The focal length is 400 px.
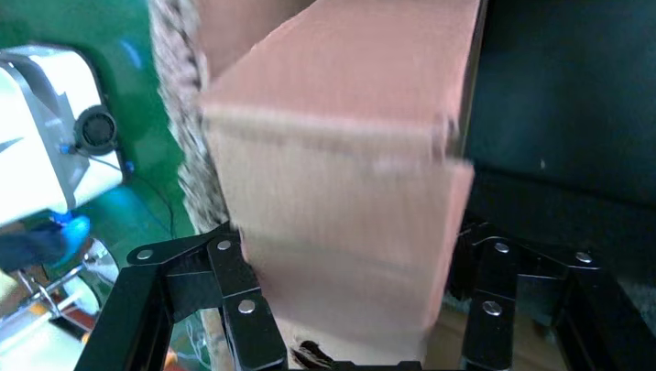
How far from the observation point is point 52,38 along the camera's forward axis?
171.9 cm

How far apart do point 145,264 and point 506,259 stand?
0.10 metres

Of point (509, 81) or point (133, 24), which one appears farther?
point (133, 24)

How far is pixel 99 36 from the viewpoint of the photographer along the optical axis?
5.176 ft

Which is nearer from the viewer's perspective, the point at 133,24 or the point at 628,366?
the point at 628,366

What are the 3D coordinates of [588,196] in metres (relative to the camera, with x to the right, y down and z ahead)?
(0.208, 0.009, 0.314)

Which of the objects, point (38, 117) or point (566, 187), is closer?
point (566, 187)

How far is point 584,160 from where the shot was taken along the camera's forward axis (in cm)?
30.2

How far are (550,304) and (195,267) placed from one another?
107mm

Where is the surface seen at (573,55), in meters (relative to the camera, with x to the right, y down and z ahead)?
(0.169, -0.090, 0.270)

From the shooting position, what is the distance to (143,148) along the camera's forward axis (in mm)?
1799

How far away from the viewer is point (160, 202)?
6.387 ft

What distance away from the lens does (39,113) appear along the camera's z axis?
1506 mm

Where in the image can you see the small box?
[347,170]

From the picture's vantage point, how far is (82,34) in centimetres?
161.9

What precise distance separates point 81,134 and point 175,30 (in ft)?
5.78

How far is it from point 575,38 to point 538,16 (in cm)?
2.9

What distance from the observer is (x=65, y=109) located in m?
1.58
